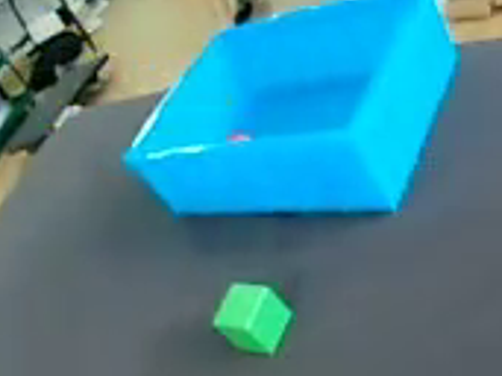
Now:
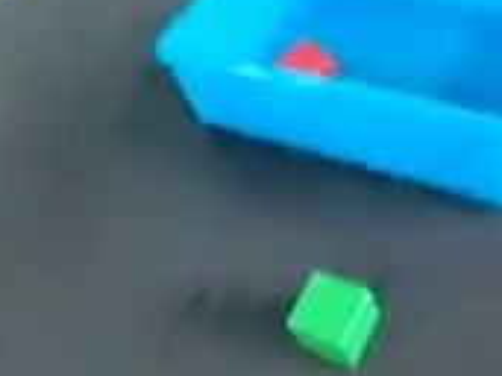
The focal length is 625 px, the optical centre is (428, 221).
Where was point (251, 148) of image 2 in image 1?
[211, 223]
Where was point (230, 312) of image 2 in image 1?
[192, 342]
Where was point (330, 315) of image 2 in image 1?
[241, 311]
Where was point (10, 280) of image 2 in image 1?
[47, 359]
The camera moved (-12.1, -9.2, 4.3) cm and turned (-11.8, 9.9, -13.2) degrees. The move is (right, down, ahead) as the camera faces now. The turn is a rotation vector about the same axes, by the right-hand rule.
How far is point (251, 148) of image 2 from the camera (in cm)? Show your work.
Match in image 1: (211, 223)
Lens distortion: too large to triangulate
Estimated depth ≈ 37.6 cm
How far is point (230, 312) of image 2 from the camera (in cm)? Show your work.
Match in image 1: (192, 342)
Lens distortion: too large to triangulate
Estimated depth ≈ 31.8 cm
